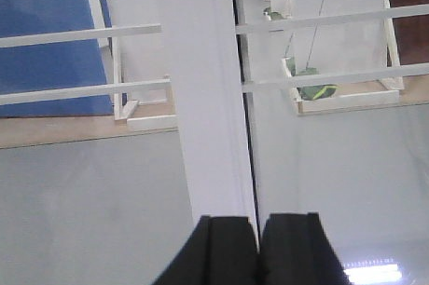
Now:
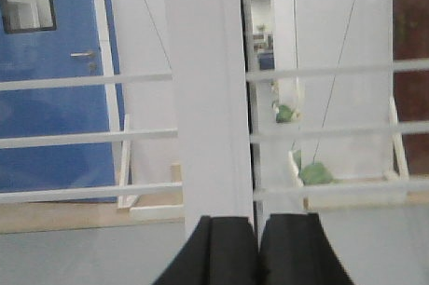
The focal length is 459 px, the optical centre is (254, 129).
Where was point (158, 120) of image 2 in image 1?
[145, 27]
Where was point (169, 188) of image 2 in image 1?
[162, 96]
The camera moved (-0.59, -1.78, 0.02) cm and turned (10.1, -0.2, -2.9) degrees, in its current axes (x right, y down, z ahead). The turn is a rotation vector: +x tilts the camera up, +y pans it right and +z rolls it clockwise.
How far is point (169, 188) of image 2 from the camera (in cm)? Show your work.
In image 1: (162, 96)
Lens distortion: small
With the camera's turn undone = (162, 96) rotated by (-10.1, 0.2, 2.9) degrees = (163, 173)
Disparity in y = 173 - 188 = -15 px
Pixels from centre = 173 - 129 = 44 px
Depth = (focal length · move down - pixels from centre · move ahead) / disparity = (459 · (-1.78) - 44 · 0.02) / (-15) = (-817.02 - 0.88) / (-15) = -817.9 / (-15) = 54.5 cm
